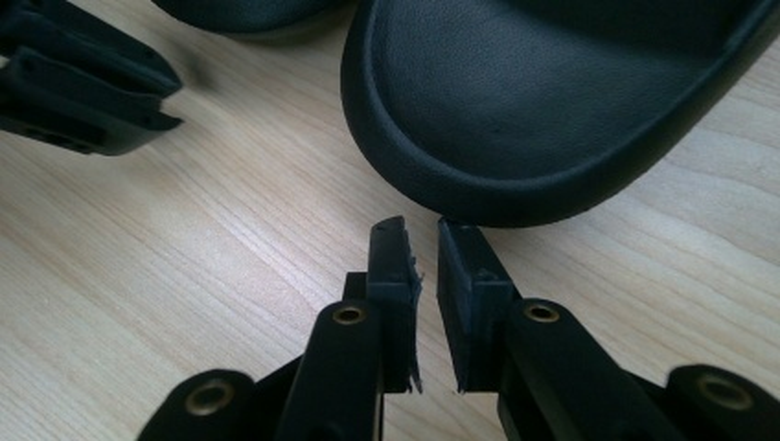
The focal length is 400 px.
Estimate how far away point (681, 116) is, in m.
0.079
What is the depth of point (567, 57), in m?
0.082
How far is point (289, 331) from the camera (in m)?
0.131
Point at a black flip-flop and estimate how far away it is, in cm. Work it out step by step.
Location: (521, 100)
Endpoints: (346, 113), (703, 113)
Apparent size = 703 - 346 = 357 px
Real size ≈ 7.4 cm
Depth = focal length · real size / apparent size = 400 · 7.4 / 357 = 8.3 cm
